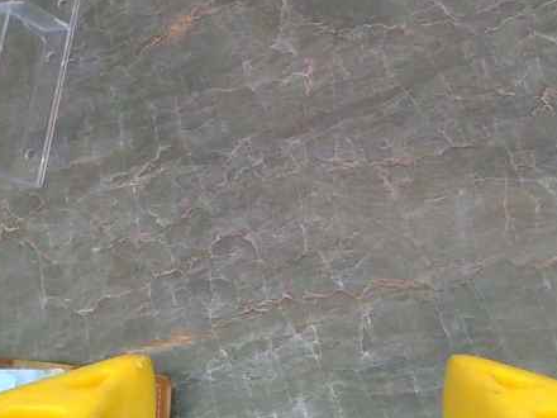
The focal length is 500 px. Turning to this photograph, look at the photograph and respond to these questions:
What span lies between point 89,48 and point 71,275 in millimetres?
133

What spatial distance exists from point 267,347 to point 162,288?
0.201ft

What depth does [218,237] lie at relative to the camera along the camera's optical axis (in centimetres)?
24.2

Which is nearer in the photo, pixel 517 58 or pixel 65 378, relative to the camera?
pixel 65 378

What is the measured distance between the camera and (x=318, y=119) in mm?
237

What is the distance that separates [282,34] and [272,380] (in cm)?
16.9

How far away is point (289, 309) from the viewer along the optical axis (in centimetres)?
22.3

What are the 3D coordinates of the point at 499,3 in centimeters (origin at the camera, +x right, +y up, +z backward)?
(10.2, 9.5, -22.0)

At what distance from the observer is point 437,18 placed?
0.23m

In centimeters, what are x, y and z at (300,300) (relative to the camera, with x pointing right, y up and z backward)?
(1.0, -4.1, -22.2)

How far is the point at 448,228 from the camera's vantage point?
20.8 centimetres

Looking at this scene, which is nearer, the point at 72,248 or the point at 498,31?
the point at 498,31

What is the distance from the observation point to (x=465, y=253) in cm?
20.4

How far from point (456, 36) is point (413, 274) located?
112mm

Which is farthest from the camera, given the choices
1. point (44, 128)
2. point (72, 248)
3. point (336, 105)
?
point (44, 128)

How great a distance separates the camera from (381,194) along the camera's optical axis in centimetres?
22.0

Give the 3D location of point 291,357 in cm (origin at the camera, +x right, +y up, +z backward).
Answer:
(0.6, -6.5, -21.8)

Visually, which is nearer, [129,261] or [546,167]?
[546,167]

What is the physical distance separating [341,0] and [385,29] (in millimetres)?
30

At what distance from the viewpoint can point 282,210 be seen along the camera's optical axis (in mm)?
234

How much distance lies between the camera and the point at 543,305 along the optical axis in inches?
7.50

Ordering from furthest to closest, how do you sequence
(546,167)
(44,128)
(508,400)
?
(44,128), (546,167), (508,400)

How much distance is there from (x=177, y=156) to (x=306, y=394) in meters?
0.13
